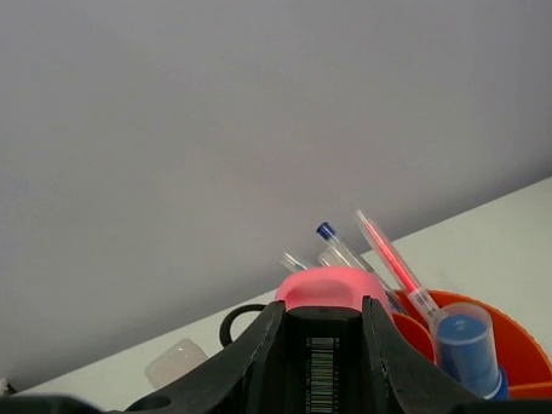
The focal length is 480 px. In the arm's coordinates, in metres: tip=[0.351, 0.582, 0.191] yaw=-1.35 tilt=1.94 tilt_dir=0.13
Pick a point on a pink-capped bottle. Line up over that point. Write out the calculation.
Pink-capped bottle: pixel (329, 285)
Spot straight below the gripper: below the image
Gap right in the image ≈ 0.000 m
Gap up in the image ≈ 0.022 m
Image right, in the arm's axes = (cos(yaw), sin(yaw)) = (cos(-1.35), sin(-1.35)) = (0.219, -0.976)
Image up, in the arm's axes = (-sin(yaw), cos(yaw)) = (0.976, 0.219)
Move = gap right * image right + gap up * image up = 0.000 * (0.219, -0.976) + 0.022 * (0.976, 0.219) = (0.021, 0.005) m
New position = tip + move = (0.351, 0.582) + (0.021, 0.005) = (0.372, 0.587) m
Length of the move = sqrt(0.021^2 + 0.005^2) = 0.022 m
Lined up to begin with (within 0.02 m)? 0.022 >= 0.02, so no
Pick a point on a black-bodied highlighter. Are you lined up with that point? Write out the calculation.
Black-bodied highlighter: pixel (318, 385)
Spot straight below the gripper: below the image
Gap right in the image ≈ -0.001 m
Gap up in the image ≈ -0.029 m, after correcting for the viewing angle (in raw pixels, the point is above the landing spot)
Image right, in the arm's axes = (cos(yaw), sin(yaw)) = (cos(-1.35), sin(-1.35)) = (0.219, -0.976)
Image up, in the arm's axes = (-sin(yaw), cos(yaw)) = (0.976, 0.219)
Move = gap right * image right + gap up * image up = -0.001 * (0.219, -0.976) + (-0.029) * (0.976, 0.219) = (-0.029, -0.005) m
New position = tip + move = (0.351, 0.582) + (-0.029, -0.005) = (0.322, 0.577) m
Length of the move = sqrt((-0.029)^2 + (-0.005)^2) = 0.029 m
Lined up (within 0.02 m)? 0.029 >= 0.02, so no
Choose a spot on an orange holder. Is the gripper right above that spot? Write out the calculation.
Orange holder: pixel (522, 357)
Spot straight below the gripper: below the image
Gap right in the image ≈ 0.067 m
Gap up in the image ≈ 0.035 m
Image right, in the arm's axes = (cos(yaw), sin(yaw)) = (cos(-1.35), sin(-1.35)) = (0.219, -0.976)
Image up, in the arm's axes = (-sin(yaw), cos(yaw)) = (0.976, 0.219)
Move = gap right * image right + gap up * image up = 0.067 * (0.219, -0.976) + 0.035 * (0.976, 0.219) = (0.049, -0.058) m
New position = tip + move = (0.351, 0.582) + (0.049, -0.058) = (0.400, 0.524) m
Length of the move = sqrt(0.049^2 + (-0.058)^2) = 0.076 m
Lined up (within 0.02 m)? 0.076 >= 0.02, so no
